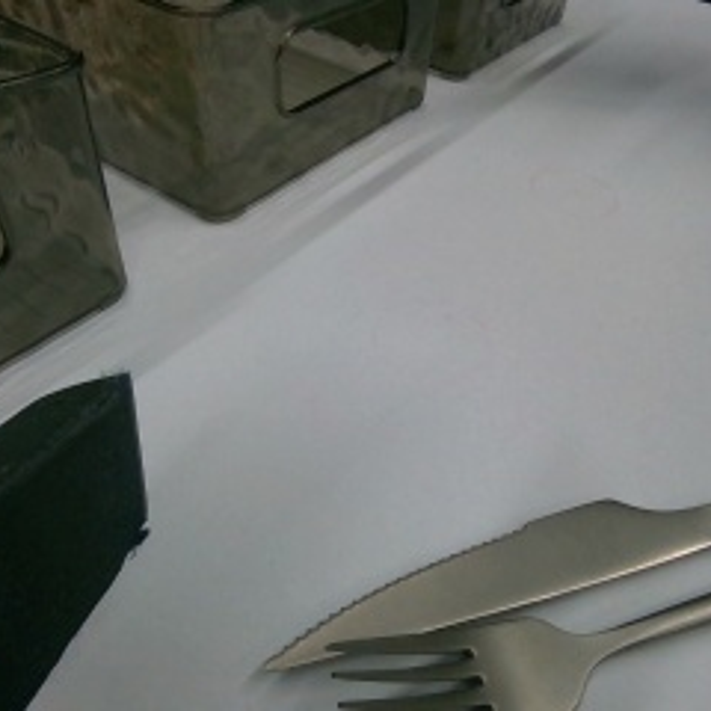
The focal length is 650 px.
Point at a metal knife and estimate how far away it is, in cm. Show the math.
Pixel: (599, 540)
Edges: (501, 539), (520, 604)
Size in the image = sqrt((520 - 501)**2 + (604 - 539)**2) = 68 px
Actual size ~ 1.7 cm
Depth = focal length * actual size / size in the image = 650 * 1.7 / 68 = 16.2 cm
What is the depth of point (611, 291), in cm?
24.6
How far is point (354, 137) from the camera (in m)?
0.293
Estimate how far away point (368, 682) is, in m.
0.141
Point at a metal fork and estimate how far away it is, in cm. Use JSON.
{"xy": [519, 665], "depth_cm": 14.6}
